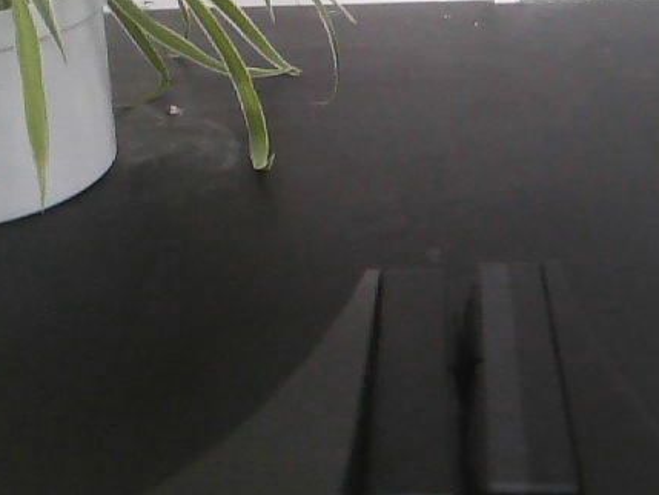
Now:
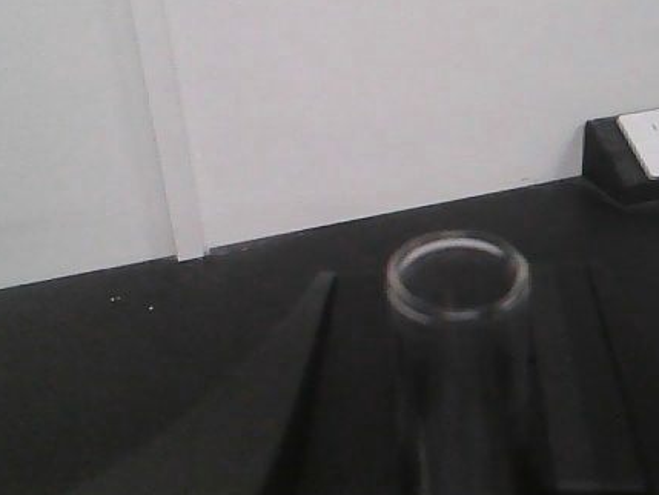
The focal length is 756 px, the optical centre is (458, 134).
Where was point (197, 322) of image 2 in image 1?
[512, 36]
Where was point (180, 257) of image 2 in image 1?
[496, 0]
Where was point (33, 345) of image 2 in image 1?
[387, 33]
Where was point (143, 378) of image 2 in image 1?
[472, 59]
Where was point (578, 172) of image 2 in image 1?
out of view
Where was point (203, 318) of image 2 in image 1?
[516, 35]
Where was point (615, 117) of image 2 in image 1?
out of view
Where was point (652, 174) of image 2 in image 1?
out of view
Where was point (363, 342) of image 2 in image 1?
on the gripper
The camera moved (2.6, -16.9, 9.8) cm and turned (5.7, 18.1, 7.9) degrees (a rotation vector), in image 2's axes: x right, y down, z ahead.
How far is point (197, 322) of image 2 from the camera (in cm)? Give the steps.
Match in image 1: (512, 36)
Lens distortion: small
Corrected for the turn = (512, 36) rotated by (-5.7, -18.1, -7.9) degrees = (261, 121)
Parallax in y = 121 - 322 = -201 px
Pixels from centre = 121 - 134 = -13 px
Depth = (focal length × move down - pixels from centre × move ahead) / parallax = (756 × (-16.9) - (-13) × 9.8) / (-201) = (-12776.4 - (-127.4)) / (-201) = -12649 / (-201) = 62.9 cm
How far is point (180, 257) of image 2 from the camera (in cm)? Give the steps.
Match in image 1: (496, 0)
Lens distortion: small
Corrected for the turn = (496, 0) rotated by (-5.7, -18.1, -7.9) degrees = (240, 86)
Parallax in y = 86 - 257 = -171 px
Pixels from centre = 86 - 134 = -48 px
Depth = (focal length × move down - pixels from centre × move ahead) / parallax = (756 × (-16.9) - (-48) × 9.8) / (-171) = (-12776.4 - (-470.4)) / (-171) = -12306 / (-171) = 72.0 cm
